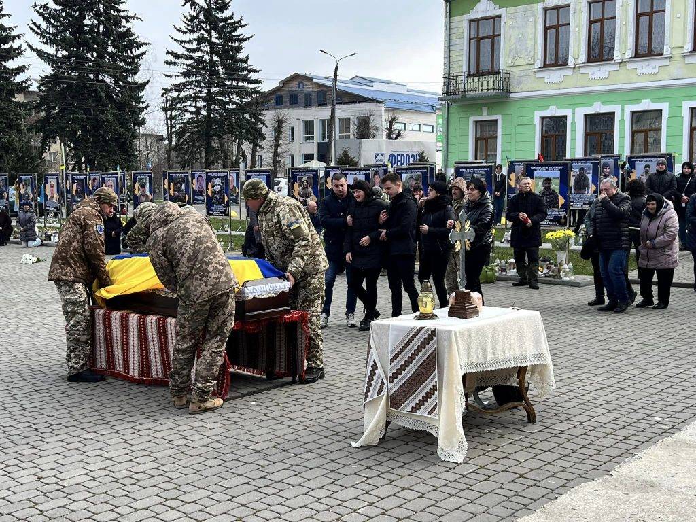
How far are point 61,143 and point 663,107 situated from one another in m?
33.9

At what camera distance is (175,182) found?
25656 mm

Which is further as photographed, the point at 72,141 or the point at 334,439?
the point at 72,141

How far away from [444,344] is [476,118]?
1165 inches

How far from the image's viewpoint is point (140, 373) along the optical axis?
25.6 feet

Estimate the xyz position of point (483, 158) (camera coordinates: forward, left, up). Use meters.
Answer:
(34.06, -5.70, 4.33)

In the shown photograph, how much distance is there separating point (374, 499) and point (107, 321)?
165 inches

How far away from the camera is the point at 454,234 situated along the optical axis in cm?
931

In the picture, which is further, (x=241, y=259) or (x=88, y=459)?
(x=241, y=259)

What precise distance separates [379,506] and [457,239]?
4998 millimetres

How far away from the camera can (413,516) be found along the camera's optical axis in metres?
4.54

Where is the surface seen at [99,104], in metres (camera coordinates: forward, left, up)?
(47.78, 14.64, 9.23)

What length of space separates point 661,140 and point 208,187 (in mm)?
15928

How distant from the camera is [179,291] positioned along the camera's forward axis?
21.9 feet

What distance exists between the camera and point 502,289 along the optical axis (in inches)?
575

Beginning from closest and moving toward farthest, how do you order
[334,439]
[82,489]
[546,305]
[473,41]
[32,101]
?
[82,489], [334,439], [546,305], [473,41], [32,101]

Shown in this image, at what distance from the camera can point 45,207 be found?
1245 inches

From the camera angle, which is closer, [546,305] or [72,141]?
[546,305]

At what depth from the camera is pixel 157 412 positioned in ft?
22.5

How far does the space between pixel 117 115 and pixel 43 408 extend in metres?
44.0

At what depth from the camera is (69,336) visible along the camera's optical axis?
8.02 m

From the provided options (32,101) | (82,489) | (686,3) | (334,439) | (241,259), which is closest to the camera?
(82,489)

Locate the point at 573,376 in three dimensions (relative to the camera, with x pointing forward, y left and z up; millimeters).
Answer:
(7898, -2195, -1122)
